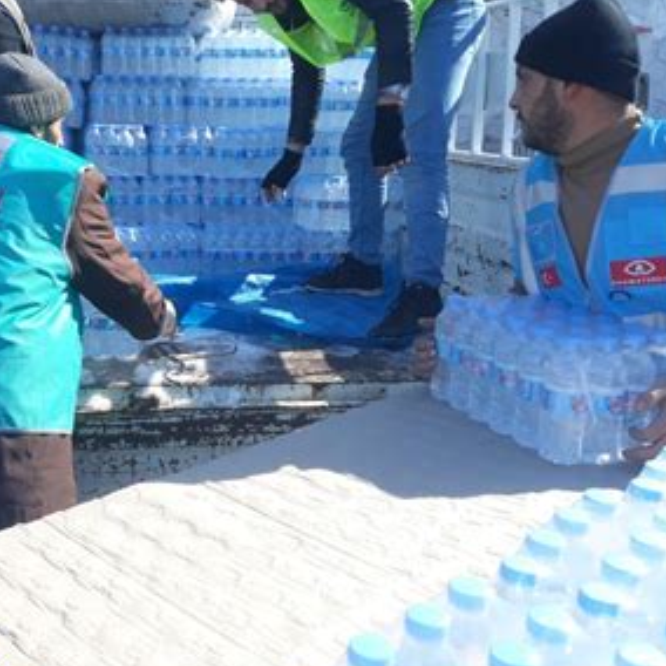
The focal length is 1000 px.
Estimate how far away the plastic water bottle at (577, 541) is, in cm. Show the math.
Endpoints: (567, 505), (587, 580)
True size ~ 11.0 cm
Apparent size = sqrt((587 - 567)**2 + (580 - 505)**2) = 78 px
Distance from the camera = focal length * true size / apparent size = 1000 * 11.0 / 78 = 141.0 cm
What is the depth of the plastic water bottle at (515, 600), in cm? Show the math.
Endpoints: (517, 552), (504, 637)
True size ~ 11.1 cm
Apparent size = sqrt((517 - 504)**2 + (637 - 552)**2) = 86 px
Distance from the camera = focal length * true size / apparent size = 1000 * 11.1 / 86 = 129.1 cm
